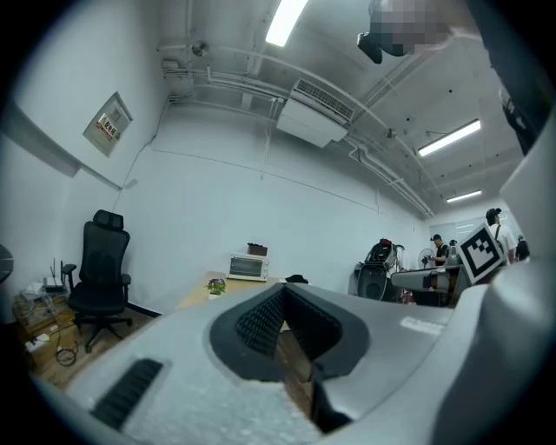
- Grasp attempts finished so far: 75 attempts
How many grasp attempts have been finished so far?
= 75 attempts
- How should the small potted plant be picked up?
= Grip it gently by the pot and keep it upright so the leaves aren't crushed.
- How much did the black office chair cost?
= The photo can't show that.
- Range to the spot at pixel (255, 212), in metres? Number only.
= 1.64
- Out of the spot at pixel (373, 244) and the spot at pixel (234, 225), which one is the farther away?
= spot at pixel (373, 244)
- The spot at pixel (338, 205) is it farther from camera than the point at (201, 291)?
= Yes.
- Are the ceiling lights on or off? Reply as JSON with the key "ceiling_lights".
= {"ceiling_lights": "on"}
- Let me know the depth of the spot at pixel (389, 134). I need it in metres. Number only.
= 1.45
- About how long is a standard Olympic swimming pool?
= 50 metres
